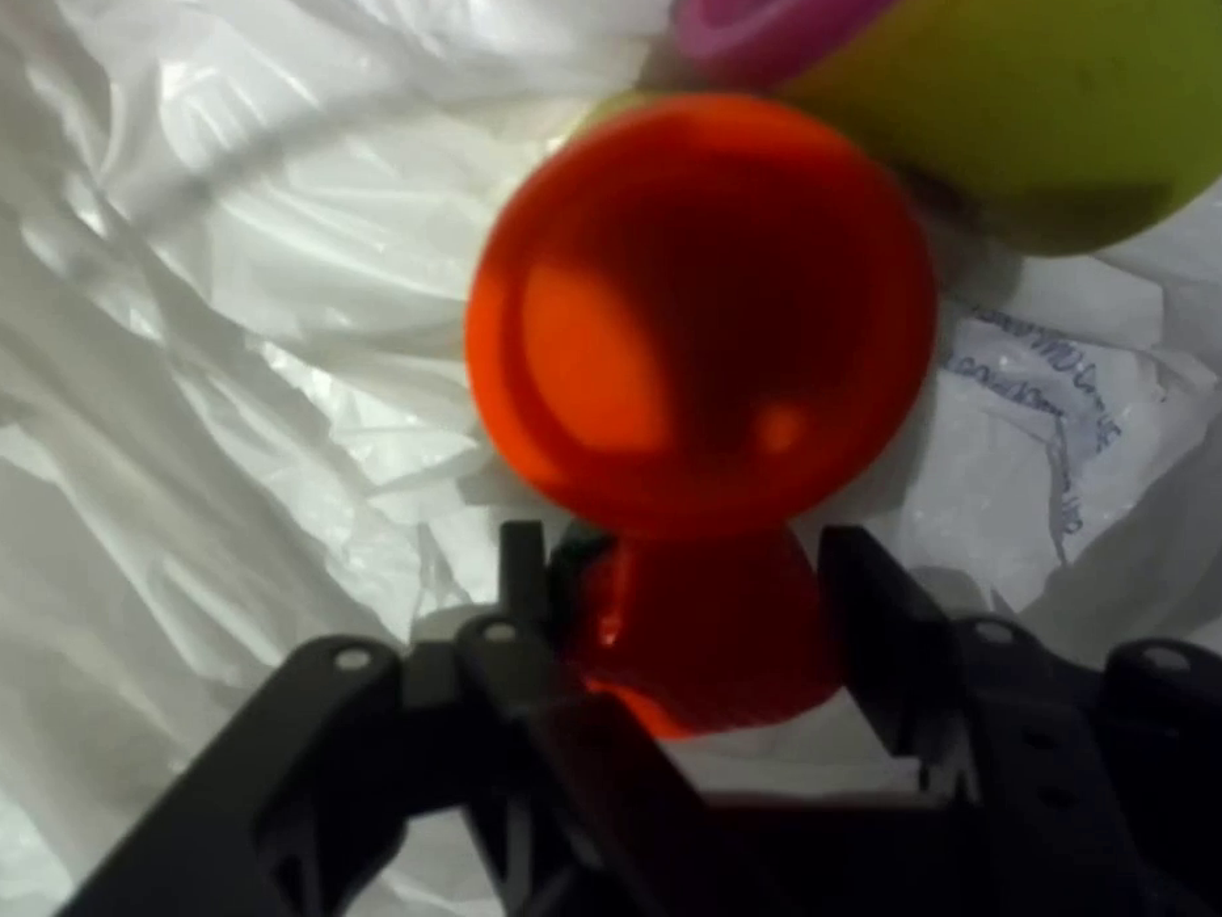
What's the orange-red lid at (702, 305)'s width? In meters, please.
0.050 m
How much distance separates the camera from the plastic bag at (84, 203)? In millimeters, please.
Estimated at 145 mm.
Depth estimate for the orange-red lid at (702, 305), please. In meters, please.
The camera is 0.106 m from the orange-red lid at (702, 305).
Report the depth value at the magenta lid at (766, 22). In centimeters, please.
Maybe 10.0 cm.
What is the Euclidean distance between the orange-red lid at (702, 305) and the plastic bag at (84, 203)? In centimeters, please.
approx 9.6 cm
